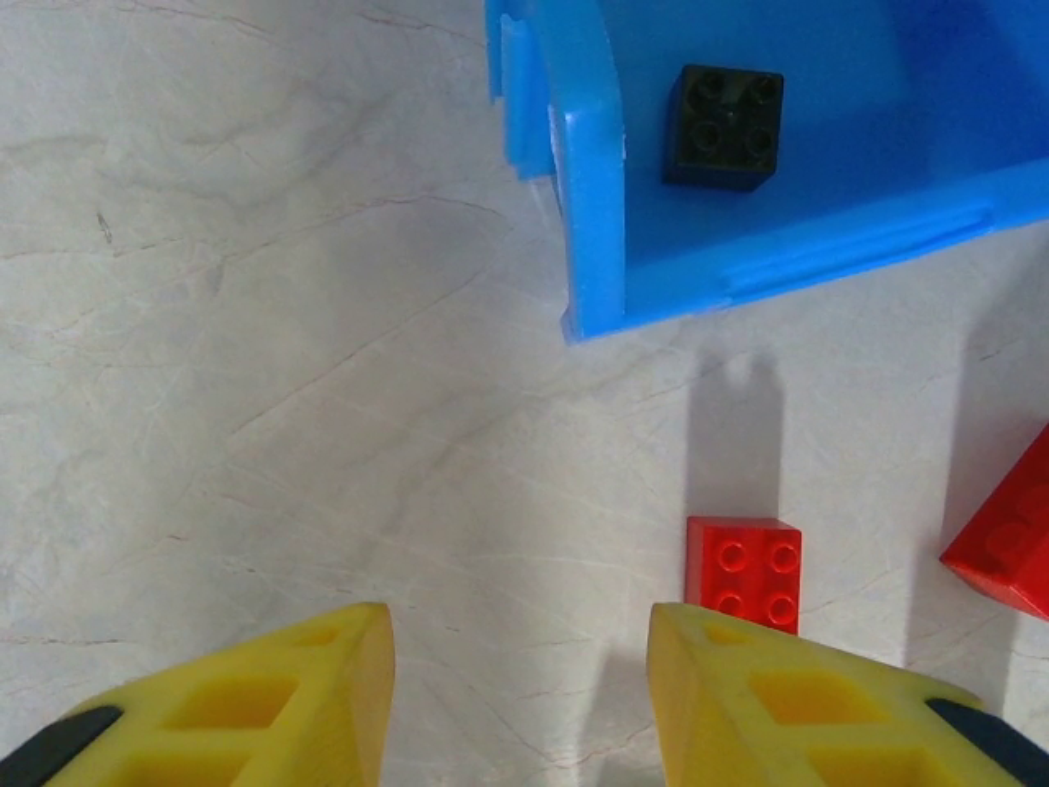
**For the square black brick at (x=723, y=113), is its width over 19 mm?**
yes

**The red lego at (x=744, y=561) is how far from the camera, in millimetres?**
197 mm, roughly.

